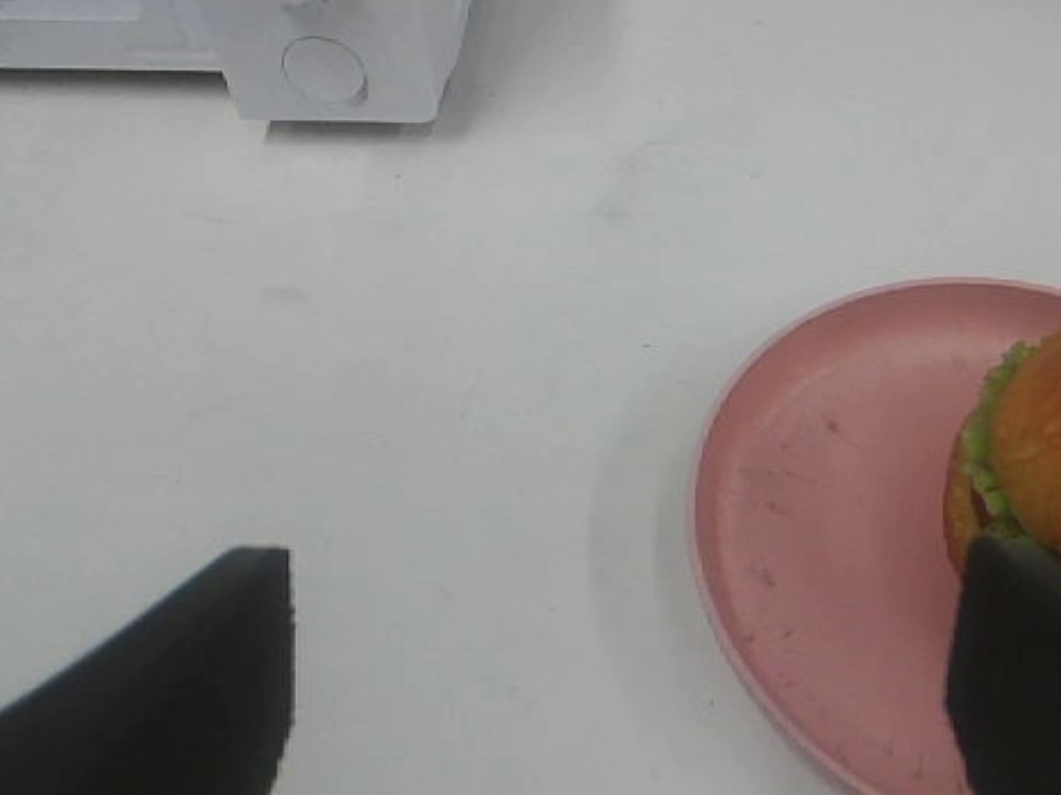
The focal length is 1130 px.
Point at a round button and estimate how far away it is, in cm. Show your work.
Position in the image: (321, 69)
Opposite edges: (285, 70), (364, 70)
Apparent size = 364 - 285 = 79 px
Physical size: about 3.5 cm
Distance = focal length * physical size / apparent size = 1130 * 3.5 / 79 = 50.1 cm
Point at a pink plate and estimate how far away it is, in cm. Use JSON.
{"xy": [828, 578], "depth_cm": 37.8}
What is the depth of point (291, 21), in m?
0.483
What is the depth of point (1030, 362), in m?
0.343
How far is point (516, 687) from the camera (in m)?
0.366
